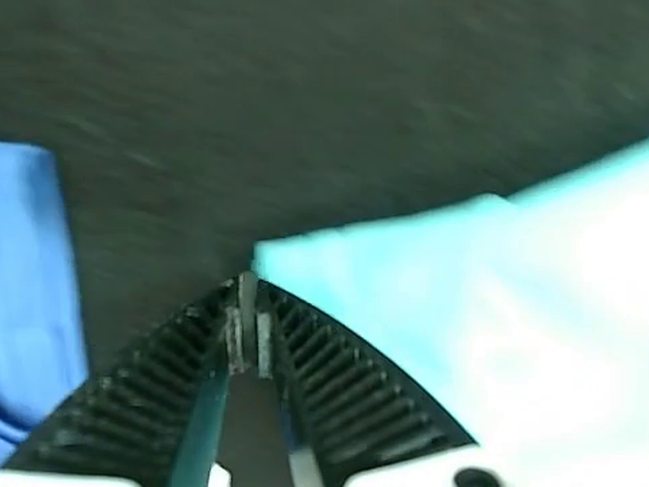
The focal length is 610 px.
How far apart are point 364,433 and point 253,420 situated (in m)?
0.086

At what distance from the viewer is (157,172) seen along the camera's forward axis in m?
0.138

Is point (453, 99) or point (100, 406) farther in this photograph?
point (453, 99)

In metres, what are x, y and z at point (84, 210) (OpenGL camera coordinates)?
(-0.056, 0.008, -0.142)

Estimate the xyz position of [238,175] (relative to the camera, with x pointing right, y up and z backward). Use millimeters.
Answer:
(-19, 15, -138)

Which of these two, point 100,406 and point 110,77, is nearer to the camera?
point 100,406

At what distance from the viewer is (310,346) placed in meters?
0.110

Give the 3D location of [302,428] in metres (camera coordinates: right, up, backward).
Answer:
(-0.003, -0.028, -0.094)

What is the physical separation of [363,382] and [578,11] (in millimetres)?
86

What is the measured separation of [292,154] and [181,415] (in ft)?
0.209

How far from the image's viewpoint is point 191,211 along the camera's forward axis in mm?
142

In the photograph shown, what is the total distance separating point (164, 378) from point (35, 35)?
0.254 ft

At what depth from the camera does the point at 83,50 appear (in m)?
0.126

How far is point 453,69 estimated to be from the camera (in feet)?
0.423

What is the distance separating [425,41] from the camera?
4.97 inches

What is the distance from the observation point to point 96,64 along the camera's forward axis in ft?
0.419

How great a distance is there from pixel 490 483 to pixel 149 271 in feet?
0.315

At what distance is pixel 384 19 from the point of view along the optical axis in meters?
0.125

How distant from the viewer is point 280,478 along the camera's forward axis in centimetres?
17.9

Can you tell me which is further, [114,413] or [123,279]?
[123,279]

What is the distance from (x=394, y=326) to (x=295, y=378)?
49 millimetres
